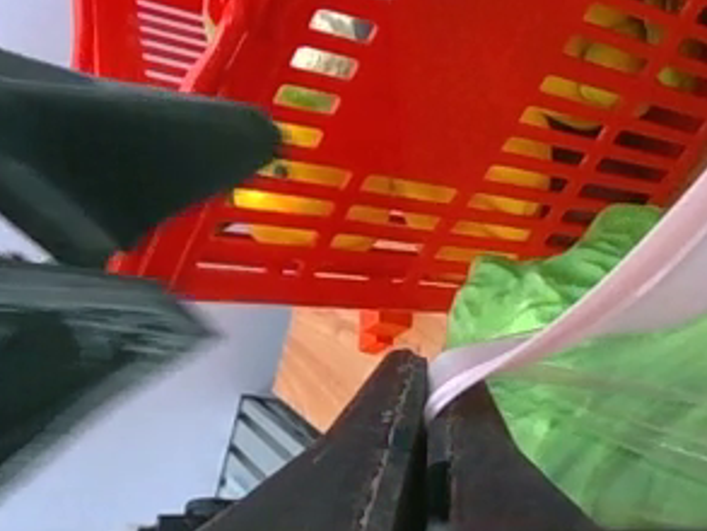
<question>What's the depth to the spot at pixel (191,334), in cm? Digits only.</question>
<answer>19.6</answer>
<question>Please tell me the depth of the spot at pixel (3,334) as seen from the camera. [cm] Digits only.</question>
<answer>19.8</answer>
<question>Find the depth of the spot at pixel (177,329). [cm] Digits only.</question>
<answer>19.6</answer>
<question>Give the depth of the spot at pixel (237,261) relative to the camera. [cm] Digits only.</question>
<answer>41.1</answer>
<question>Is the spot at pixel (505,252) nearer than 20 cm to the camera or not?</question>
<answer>No</answer>
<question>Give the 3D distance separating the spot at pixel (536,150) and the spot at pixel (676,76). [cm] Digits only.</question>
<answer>6.8</answer>
